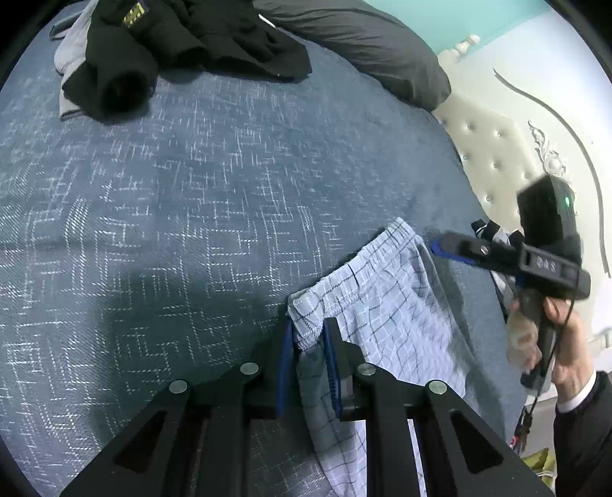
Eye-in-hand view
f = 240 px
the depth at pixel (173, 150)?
The range from the camera to pixel (173, 150) is 11.9 cm.
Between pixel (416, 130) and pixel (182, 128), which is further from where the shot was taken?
Between pixel (182, 128) and pixel (416, 130), the more distant from the lens is pixel (416, 130).
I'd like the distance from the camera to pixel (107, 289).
The picture puts pixel (107, 289) at a depth of 7.4 cm.
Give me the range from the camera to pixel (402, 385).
Pixel (402, 385) appears at a camera distance of 7.2 cm.
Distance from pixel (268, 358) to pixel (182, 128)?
The 3D distance between pixel (182, 128) and pixel (268, 358) comes to 15.6 cm.
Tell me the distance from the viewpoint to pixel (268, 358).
In camera coordinates, pixel (268, 358) has a depth of 8.4 cm.
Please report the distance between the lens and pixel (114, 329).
The distance between the lens and pixel (114, 329) is 7.1 cm.
